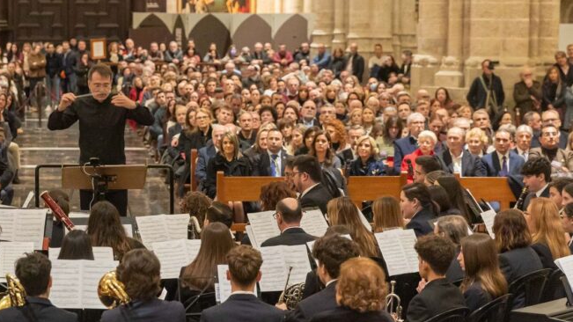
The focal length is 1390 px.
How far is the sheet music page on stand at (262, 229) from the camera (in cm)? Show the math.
Edges: (259, 211), (259, 247)
Real span ≈ 26.4 cm
Apparent span = 247 - 211 = 36 px
Depth = focal length · real span / apparent span = 1390 · 26.4 / 36 = 1019.3 cm
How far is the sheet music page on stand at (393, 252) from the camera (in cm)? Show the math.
Edges: (396, 229), (396, 276)
Real span ≈ 32.0 cm
Apparent span = 276 - 229 = 47 px
Depth = focal length · real span / apparent span = 1390 · 32.0 / 47 = 946.4 cm
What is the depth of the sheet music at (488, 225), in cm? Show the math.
Edges: (492, 209), (489, 235)
Real span ≈ 20.1 cm
Apparent span = √((492 - 489)² + (235 - 209)²) = 26 px
Depth = focal length · real span / apparent span = 1390 · 20.1 / 26 = 1074.6 cm
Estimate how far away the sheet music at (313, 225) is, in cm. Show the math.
Edges: (314, 209), (314, 237)
Real span ≈ 21.0 cm
Apparent span = 237 - 209 = 28 px
Depth = focal length · real span / apparent span = 1390 · 21.0 / 28 = 1042.5 cm
